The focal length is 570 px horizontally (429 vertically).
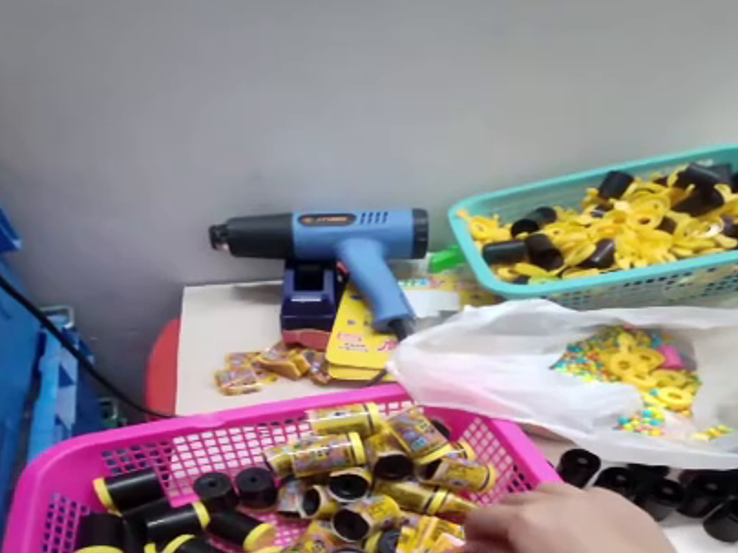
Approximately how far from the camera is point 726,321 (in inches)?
19.41

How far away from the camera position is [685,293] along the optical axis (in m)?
0.586

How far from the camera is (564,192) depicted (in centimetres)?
72.4

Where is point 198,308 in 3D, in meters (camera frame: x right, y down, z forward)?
(-0.213, 0.055, 0.724)

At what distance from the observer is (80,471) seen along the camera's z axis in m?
0.379

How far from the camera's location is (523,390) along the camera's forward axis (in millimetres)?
420

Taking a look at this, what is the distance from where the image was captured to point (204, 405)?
0.545 metres

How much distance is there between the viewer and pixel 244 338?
0.658 m

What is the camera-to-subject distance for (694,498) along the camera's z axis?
408mm

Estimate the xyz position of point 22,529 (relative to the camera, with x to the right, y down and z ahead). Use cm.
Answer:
(-22.3, 20.6, 31.4)

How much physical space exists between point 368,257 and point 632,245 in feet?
0.863

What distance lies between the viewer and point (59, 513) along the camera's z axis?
348 millimetres

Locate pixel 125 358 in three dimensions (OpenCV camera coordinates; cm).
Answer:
(-33.5, 14.8, 77.1)
